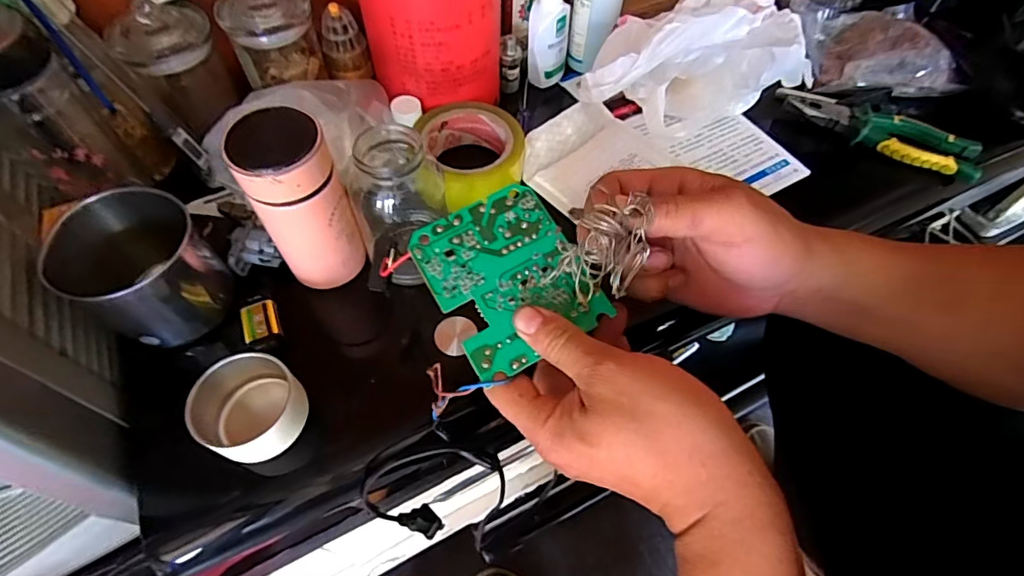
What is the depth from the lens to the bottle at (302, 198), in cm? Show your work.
Opposite edges: (253, 109), (342, 285)
Real span across the line of sight ≈ 14.8 cm
Apparent span = √((342 − 253)² + (285 − 109)²) = 197 px
Focal length ≈ 510 px
Distance = focal length × real span ÷ apparent span = 510 × 14.8 ÷ 197 = 38.3 cm
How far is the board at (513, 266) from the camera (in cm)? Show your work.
Opposite edges: (452, 212), (540, 359)
Real span across the line of sight ≈ 9.6 cm
Apparent span = √((540 − 452)² + (359 − 212)²) = 171 px
Distance = focal length × real span ÷ apparent span = 510 × 9.6 ÷ 171 = 28.6 cm
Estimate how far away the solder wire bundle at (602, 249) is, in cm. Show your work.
Opposite edges: (633, 193), (581, 305)
Real span across the line of sight ≈ 6.1 cm
Apparent span = √((633 − 581)² + (305 − 193)²) = 123 px
Distance = focal length × real span ÷ apparent span = 510 × 6.1 ÷ 123 = 25.3 cm
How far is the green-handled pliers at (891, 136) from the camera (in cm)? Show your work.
Opposite edges: (775, 93), (975, 159)
Real span across the line of sight ≈ 22.1 cm
Apparent span = √((975 − 775)² + (159 − 93)²) = 211 px
Distance = focal length × real span ÷ apparent span = 510 × 22.1 ÷ 211 = 53.4 cm
